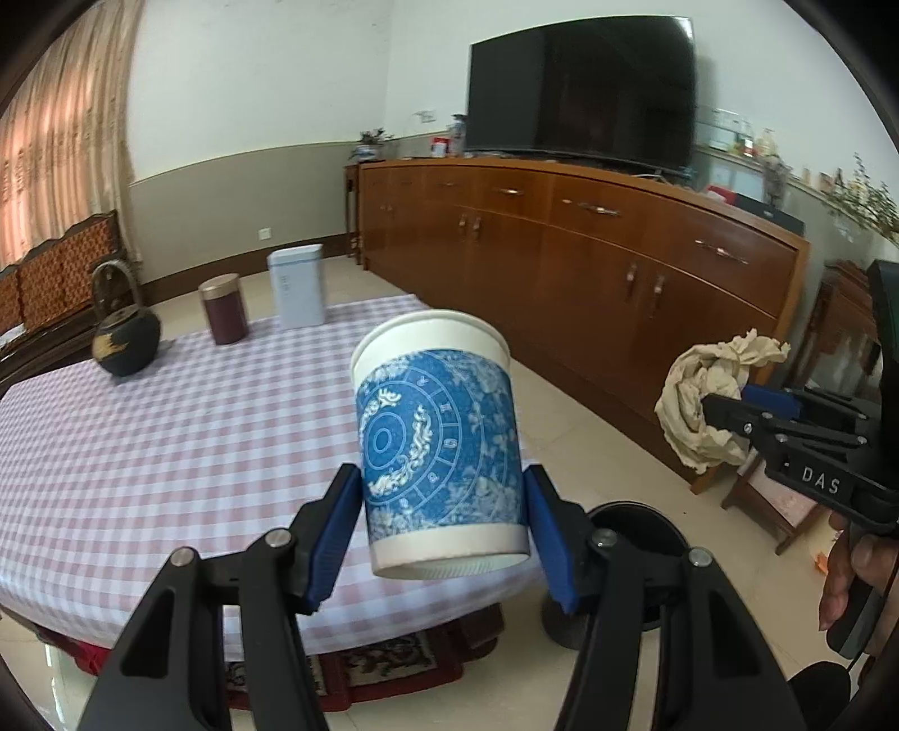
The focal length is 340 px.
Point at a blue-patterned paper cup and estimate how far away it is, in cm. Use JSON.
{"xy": [436, 444], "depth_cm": 9.8}
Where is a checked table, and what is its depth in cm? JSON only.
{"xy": [169, 427], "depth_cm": 32.1}
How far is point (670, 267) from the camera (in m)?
0.708
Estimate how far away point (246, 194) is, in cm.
197.3
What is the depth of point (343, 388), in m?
0.394
